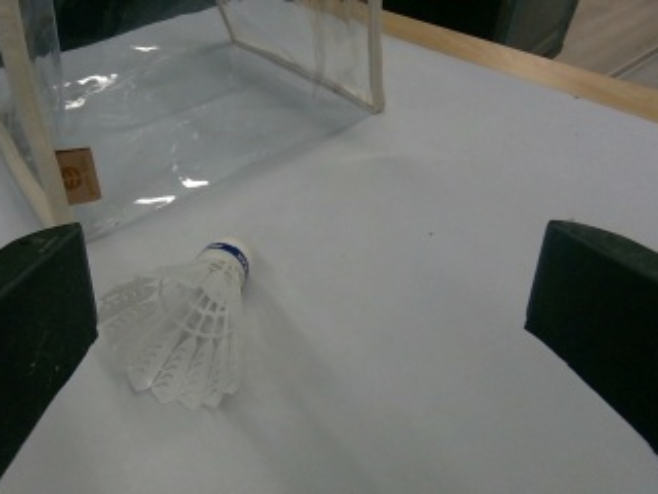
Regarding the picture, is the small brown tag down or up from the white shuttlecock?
up
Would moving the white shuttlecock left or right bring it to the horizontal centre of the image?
right
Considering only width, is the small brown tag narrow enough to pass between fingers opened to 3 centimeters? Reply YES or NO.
YES.
